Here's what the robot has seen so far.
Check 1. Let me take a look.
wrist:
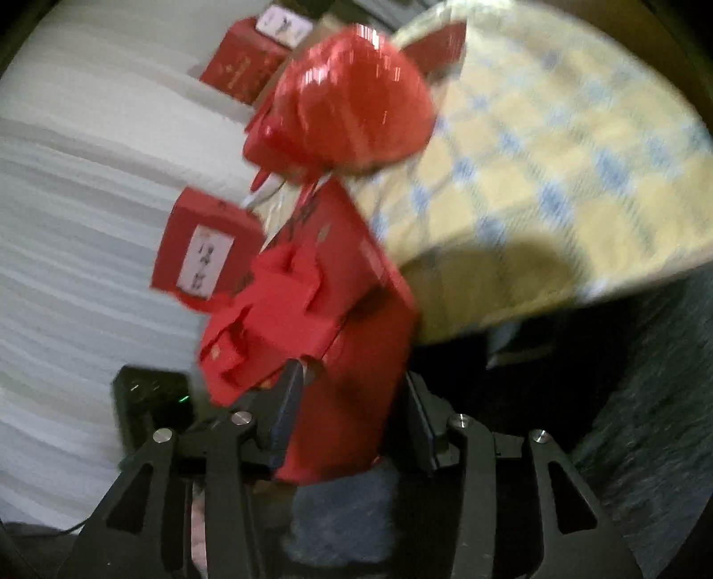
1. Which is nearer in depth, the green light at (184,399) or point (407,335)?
point (407,335)
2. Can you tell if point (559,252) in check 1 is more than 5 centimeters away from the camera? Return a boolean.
true
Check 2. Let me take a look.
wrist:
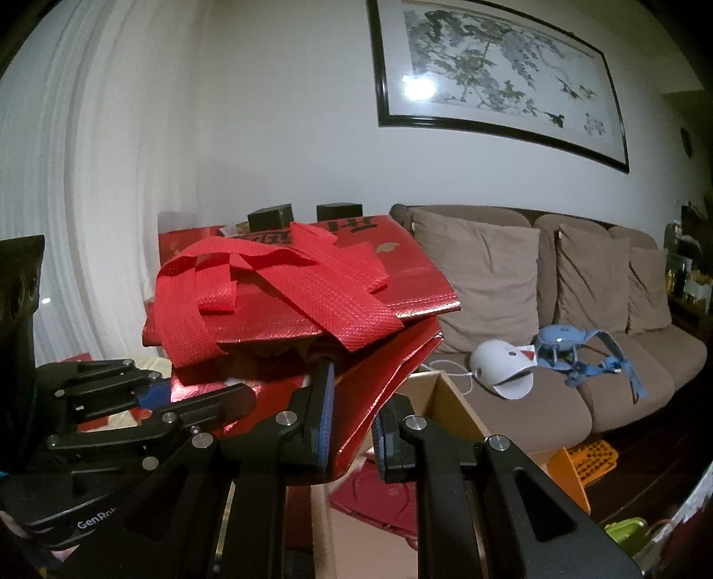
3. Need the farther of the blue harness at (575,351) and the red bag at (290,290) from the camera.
the blue harness
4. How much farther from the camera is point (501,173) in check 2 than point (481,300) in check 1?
97.7 centimeters
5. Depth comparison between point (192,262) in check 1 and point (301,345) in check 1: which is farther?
point (192,262) in check 1
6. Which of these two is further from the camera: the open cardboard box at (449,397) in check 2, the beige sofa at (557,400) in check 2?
the beige sofa
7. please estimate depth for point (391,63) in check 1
11.1 centimeters
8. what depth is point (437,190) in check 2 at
113.7 centimeters
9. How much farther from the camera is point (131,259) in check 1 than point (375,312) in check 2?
39.2 centimeters
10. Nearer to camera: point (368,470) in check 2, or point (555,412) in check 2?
point (368,470) in check 2
